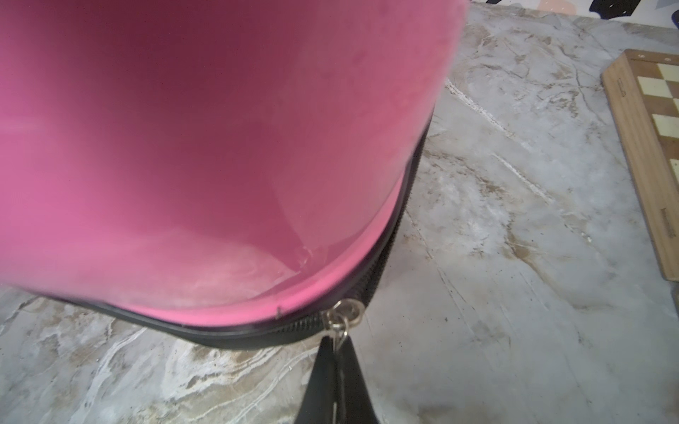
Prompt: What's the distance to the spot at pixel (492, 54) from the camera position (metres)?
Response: 0.314 m

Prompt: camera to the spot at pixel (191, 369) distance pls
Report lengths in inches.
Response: 7.0 in

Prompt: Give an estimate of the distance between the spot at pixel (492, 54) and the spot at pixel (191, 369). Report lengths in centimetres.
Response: 46.0 cm

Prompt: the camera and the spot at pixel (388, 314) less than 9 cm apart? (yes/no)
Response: no

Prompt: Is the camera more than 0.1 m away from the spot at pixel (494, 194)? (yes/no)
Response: yes

